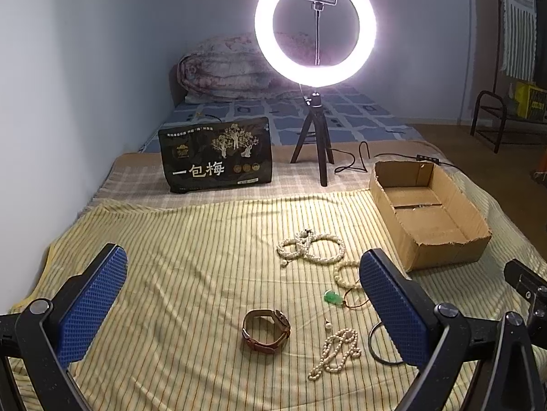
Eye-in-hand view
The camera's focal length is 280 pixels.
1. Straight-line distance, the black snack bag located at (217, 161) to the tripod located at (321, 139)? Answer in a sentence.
I'd say 23.6 centimetres.
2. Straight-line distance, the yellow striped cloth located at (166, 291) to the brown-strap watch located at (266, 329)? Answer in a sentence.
I'd say 15.4 centimetres.
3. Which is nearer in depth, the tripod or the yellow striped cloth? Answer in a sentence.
That would be the yellow striped cloth.
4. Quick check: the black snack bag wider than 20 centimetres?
no
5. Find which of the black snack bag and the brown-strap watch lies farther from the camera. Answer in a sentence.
The black snack bag is farther.
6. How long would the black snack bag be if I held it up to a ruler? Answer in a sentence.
It comes to about 23.8 centimetres.
